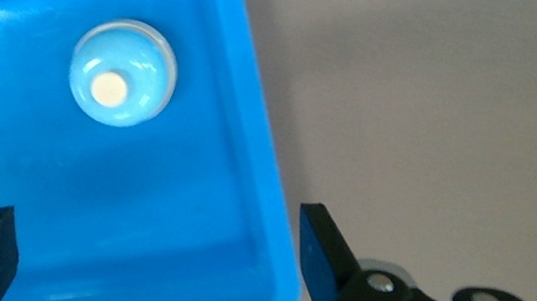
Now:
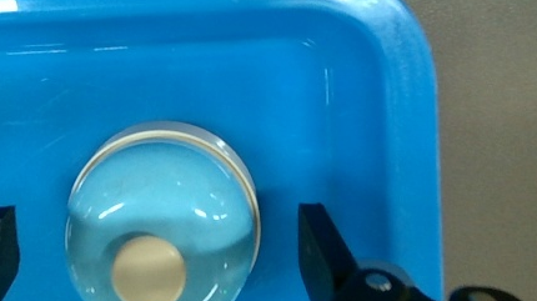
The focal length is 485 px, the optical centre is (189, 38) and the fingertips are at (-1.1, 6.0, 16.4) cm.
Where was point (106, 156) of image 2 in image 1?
[86, 40]
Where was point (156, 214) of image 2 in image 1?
[111, 64]
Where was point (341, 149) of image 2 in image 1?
[206, 20]
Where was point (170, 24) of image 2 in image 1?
out of view
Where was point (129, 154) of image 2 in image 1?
[97, 38]
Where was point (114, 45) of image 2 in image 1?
out of view
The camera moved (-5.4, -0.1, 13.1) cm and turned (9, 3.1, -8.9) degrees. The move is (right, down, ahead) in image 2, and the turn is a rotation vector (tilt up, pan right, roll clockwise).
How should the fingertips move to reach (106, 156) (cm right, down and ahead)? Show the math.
Same point in image 1: (86, 40)
Lens distortion: small
Corrected for the turn = (86, 40) rotated by (-9, -3.1, 8.9) degrees = (52, 99)
Disparity in y = 99 - 156 = -57 px
Pixels from centre = 99 - 38 = 61 px
Depth = (focal length · move down - pixels from centre · move ahead) / disparity = (485 · (-0.1) - 61 · 13.1) / (-57) = (-48.5 - 799.1) / (-57) = -847.6 / (-57) = 14.9 cm
Right of the camera = (x - centre x) · depth / focal length = (106 - 189) · 14.9 / 485 = -2.5 cm
Down from the camera = (y - centre y) · depth / focal length = (156 - 38) · 14.9 / 485 = 3.6 cm
Offset = (right, down, depth) - fingertips = (-2.5, 3.6, 14.9) - (-1.1, 6.0, 16.4) = (-1.4, -2.4, -1.5) cm
Would the fingertips close on that exact spot? no
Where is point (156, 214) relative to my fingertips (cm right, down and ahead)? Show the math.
Same point in image 1: (111, 64)
Lens distortion: small
Corrected for the turn = (111, 64) rotated by (-9, -3.1, 8.9) degrees = (73, 127)
Disparity in y = 127 - 214 = -87 px
Pixels from centre = 127 - 38 = 89 px
Depth = (focal length · move down - pixels from centre · move ahead) / disparity = (485 · (-0.1) - 89 · 13.1) / (-87) = (-48.5 - 1165.9) / (-87) = -1214.4 / (-87) = 14.0 cm
Right of the camera = (x - centre x) · depth / focal length = (156 - 189) · 14.0 / 485 = -1.0 cm
Down from the camera = (y - centre y) · depth / focal length = (214 - 38) · 14.0 / 485 = 5.1 cm
Offset = (right, down, depth) - fingertips = (-1.0, 5.1, 14.0) - (-1.1, 6.0, 16.4) = (0.1, -0.9, -2.4) cm
Would the fingertips close on that exact spot? maybe
